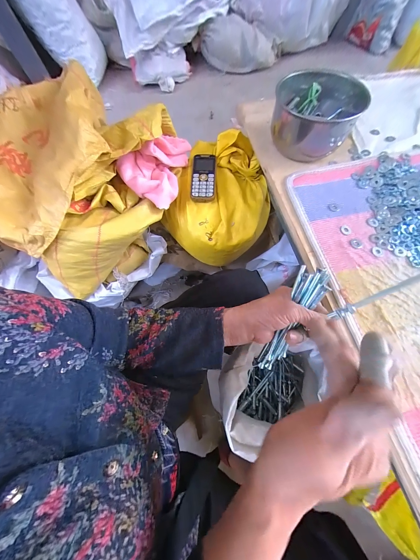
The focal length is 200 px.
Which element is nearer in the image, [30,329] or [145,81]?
[30,329]

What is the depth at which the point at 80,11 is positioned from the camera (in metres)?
0.906

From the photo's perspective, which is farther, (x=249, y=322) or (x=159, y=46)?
(x=159, y=46)

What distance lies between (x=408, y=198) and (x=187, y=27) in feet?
7.886

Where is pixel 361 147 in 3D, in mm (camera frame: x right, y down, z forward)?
(344, -302, 449)

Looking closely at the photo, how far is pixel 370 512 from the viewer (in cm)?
51.2

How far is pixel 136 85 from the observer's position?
4.603 ft

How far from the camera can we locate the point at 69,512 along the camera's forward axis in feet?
0.485

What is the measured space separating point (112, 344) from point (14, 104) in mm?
535

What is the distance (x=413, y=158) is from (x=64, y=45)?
5.357 ft

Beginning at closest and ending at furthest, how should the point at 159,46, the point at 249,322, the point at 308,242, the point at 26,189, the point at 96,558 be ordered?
the point at 96,558 < the point at 249,322 < the point at 308,242 < the point at 26,189 < the point at 159,46

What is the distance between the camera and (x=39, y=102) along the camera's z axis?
1.365 feet

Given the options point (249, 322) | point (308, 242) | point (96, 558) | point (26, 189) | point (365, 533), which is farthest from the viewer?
point (365, 533)

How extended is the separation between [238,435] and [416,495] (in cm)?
23.7

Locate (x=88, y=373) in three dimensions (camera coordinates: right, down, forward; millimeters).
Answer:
(-129, 100, 211)

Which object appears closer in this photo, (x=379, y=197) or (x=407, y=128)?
(x=379, y=197)

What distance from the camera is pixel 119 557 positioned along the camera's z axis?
0.160 meters

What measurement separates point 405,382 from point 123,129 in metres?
0.631

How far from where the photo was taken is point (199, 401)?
2.194ft

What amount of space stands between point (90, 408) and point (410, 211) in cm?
56.6

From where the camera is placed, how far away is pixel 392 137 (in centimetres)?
46.0

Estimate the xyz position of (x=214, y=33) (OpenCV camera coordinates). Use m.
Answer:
(0.035, -1.970, 1.578)

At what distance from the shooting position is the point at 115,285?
529mm
